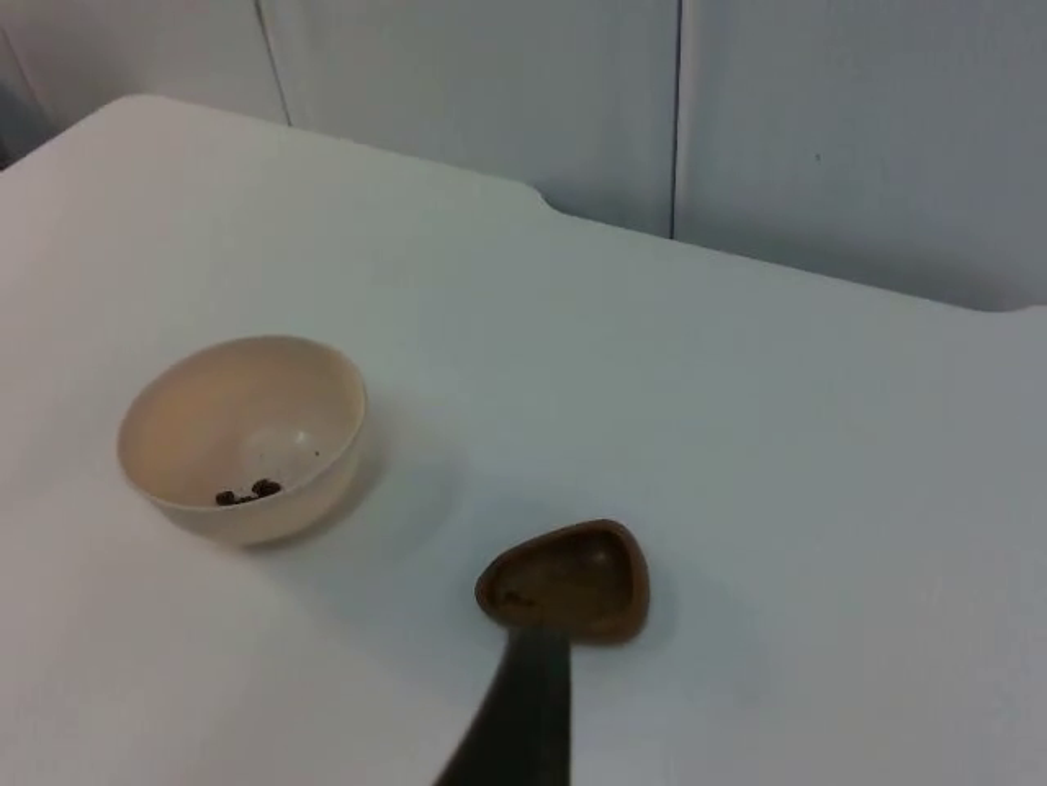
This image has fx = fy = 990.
Can you see whether the cup near (568, 580) or the bowl near (247, 433) is farther from the camera? The bowl
Do you know how wide the bowl near (247, 433) is, in cm? Roughly is fine. 14 centimetres
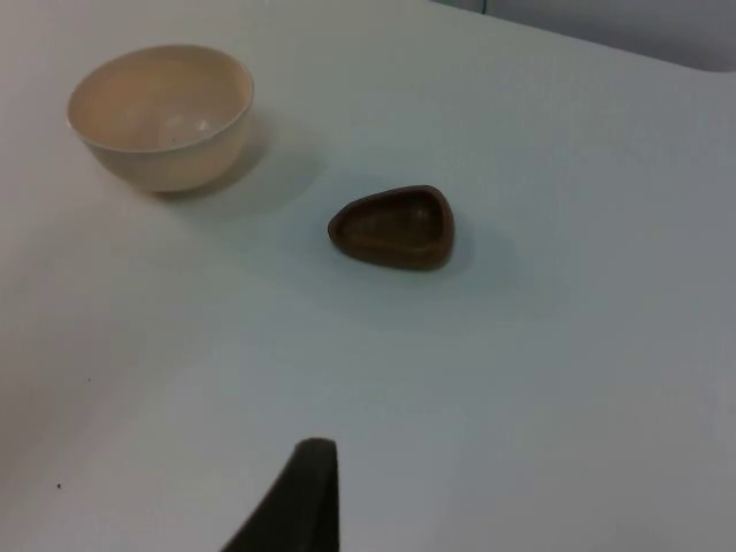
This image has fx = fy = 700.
Can you see whether the cup near (391, 225) or the bowl near (162, 115) is farther from the camera? The bowl
